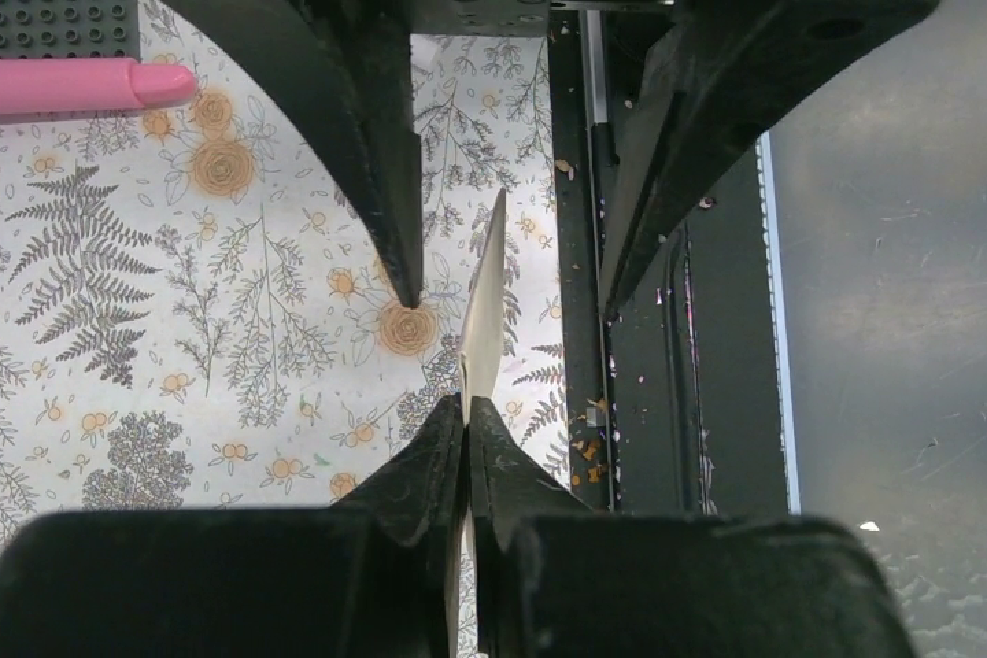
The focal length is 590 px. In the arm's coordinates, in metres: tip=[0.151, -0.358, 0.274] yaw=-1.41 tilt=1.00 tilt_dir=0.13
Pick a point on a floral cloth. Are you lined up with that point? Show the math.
Floral cloth: pixel (163, 352)
Spot straight below the gripper: (455, 409)
Error right in the image ≈ -0.198 m
Error up in the image ≈ 0.038 m
Image right, in the arm's axes = (cos(yaw), sin(yaw)) = (cos(-1.41), sin(-1.41)) = (0.160, -0.987)
Image up, in the arm's axes = (-sin(yaw), cos(yaw)) = (0.987, 0.160)
Move = error right × image right + error up × image up = -0.198 × (0.160, -0.987) + 0.038 × (0.987, 0.160) = (0.006, 0.202) m
New position = tip + move = (0.151, -0.358) + (0.006, 0.202) = (0.157, -0.156) m
Distance to move = √(0.006² + 0.202²) = 0.202 m
Lined up (within 0.02 m)? 0.202 ≥ 0.02, so no
